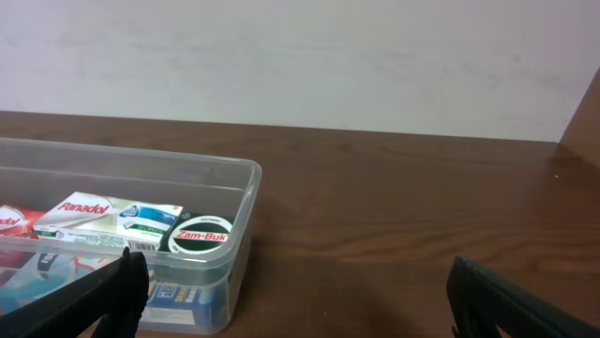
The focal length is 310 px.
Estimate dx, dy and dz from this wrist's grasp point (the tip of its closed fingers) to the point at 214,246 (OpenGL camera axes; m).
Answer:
(-0.070, -0.032, -0.164)

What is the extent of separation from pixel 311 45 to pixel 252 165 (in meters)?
0.333

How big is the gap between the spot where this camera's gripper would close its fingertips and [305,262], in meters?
0.234

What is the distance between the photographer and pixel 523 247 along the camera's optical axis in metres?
0.356

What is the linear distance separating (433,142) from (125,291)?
0.606 meters

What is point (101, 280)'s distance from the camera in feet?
0.242

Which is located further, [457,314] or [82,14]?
[82,14]

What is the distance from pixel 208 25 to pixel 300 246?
0.415 metres

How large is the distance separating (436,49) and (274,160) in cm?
35.0

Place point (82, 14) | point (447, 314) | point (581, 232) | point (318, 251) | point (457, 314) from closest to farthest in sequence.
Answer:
point (457, 314) → point (447, 314) → point (318, 251) → point (581, 232) → point (82, 14)

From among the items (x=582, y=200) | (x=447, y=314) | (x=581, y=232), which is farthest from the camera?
(x=582, y=200)

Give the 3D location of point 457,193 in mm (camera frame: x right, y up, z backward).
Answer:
(236, -38, -444)

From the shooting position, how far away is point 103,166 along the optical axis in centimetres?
31.6

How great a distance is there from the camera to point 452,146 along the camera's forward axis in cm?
58.2

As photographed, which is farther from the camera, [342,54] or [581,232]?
[342,54]

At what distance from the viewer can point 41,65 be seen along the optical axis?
56.6cm

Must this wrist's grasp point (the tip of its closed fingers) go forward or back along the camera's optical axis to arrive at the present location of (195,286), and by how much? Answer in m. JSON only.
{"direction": "forward", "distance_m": 0.127}

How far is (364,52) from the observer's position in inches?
21.38

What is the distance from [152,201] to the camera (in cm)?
33.1

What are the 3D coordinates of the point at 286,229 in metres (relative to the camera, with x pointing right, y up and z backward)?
(-0.013, -0.073, -0.360)

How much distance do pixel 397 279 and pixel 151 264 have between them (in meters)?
0.229

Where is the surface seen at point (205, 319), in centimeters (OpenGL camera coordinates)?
(-7.2, -12.0, -23.9)

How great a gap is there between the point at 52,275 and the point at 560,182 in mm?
673

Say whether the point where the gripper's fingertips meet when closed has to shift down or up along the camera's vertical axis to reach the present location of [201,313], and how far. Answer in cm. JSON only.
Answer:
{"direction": "down", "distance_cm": 7.8}

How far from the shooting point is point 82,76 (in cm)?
57.5

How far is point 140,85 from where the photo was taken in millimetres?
582
